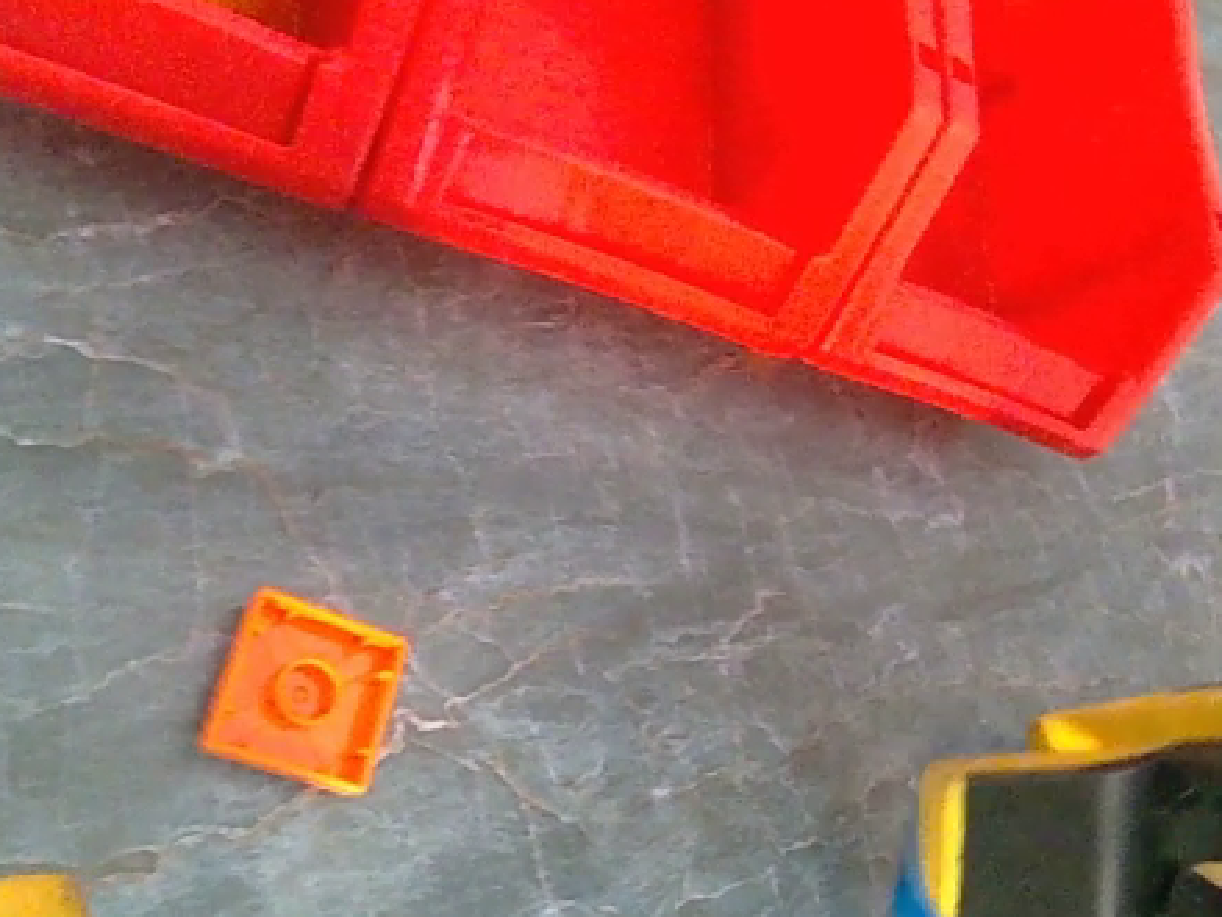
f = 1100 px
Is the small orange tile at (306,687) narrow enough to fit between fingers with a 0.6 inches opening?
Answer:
no
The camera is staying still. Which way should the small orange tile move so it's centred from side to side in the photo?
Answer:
right
